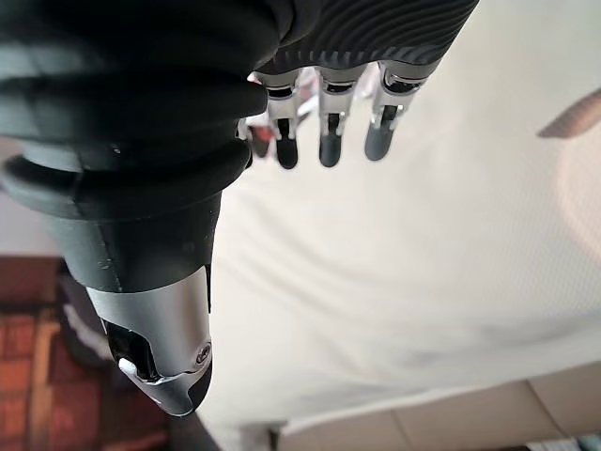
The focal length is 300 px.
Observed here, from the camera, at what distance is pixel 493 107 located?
225mm

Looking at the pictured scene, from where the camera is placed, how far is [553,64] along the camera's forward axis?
0.20m

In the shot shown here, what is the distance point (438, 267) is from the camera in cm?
26.9

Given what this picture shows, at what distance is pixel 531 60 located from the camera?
0.21m

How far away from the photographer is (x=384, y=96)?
14.1cm

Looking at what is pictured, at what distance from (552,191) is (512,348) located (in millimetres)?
165

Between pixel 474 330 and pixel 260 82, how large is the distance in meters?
0.28

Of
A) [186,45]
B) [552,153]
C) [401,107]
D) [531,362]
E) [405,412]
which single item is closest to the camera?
[186,45]

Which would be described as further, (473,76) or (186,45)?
(473,76)

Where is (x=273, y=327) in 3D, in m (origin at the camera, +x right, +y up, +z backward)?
(-0.024, -0.127, -0.428)

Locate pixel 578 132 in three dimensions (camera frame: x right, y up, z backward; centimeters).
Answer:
(18.9, 7.1, -19.4)

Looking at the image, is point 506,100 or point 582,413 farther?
point 582,413

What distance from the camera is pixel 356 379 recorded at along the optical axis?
0.38 meters

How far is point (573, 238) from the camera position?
209 millimetres

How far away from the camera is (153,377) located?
3.17 inches

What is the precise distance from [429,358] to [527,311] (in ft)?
0.37

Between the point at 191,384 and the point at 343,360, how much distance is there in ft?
1.03

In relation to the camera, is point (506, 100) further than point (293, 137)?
Yes

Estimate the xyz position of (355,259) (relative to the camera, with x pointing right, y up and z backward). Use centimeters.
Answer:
(7.1, -2.2, -32.3)

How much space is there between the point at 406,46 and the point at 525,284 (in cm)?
22.6

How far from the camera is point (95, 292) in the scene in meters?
0.07

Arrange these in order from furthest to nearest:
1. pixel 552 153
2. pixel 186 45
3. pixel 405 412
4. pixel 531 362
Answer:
1. pixel 405 412
2. pixel 531 362
3. pixel 552 153
4. pixel 186 45

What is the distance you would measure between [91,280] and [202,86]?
4.6 cm
